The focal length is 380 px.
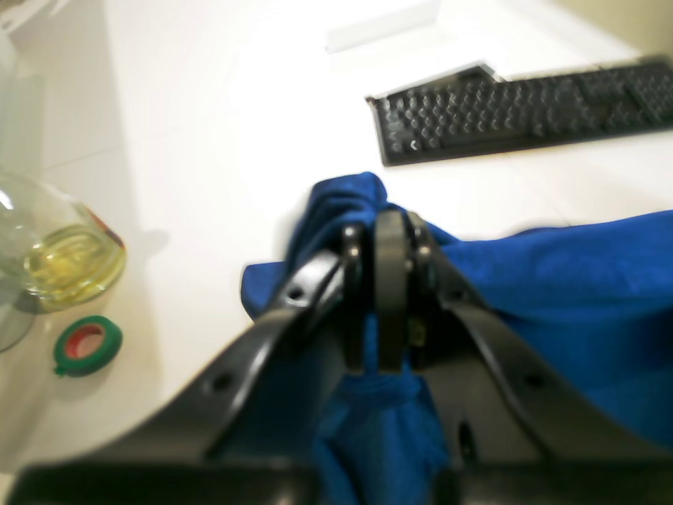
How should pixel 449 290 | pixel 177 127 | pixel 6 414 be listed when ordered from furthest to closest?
pixel 177 127 → pixel 6 414 → pixel 449 290

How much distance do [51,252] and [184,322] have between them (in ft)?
0.467

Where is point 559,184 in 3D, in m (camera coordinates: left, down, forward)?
(-0.265, -0.080, 0.424)

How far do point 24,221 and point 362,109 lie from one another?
1.289 feet

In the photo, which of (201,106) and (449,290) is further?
(201,106)

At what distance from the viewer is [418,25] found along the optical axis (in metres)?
0.626

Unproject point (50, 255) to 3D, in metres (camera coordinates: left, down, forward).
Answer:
(0.277, 0.003, 0.405)

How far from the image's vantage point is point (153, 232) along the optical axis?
0.479m

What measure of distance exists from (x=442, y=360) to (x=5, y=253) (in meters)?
0.447

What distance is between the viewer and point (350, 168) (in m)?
0.477

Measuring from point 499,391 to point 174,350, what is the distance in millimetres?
389

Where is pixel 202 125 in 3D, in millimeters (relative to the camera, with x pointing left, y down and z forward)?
(187, -179, 567)

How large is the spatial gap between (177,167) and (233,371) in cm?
51.7

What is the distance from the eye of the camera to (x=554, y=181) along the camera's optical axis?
16.84 inches

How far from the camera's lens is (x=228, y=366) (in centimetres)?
6.8

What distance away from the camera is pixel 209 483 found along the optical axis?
4.0 centimetres

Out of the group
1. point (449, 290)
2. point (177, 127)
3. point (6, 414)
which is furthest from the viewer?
point (177, 127)

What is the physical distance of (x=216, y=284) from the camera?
16.70 inches

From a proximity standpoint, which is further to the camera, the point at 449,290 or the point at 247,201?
the point at 247,201

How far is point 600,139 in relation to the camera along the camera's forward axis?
44.7cm

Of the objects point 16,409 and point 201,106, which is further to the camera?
point 201,106

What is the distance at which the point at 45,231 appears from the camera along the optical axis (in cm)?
39.4

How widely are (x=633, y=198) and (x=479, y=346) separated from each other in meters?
0.459
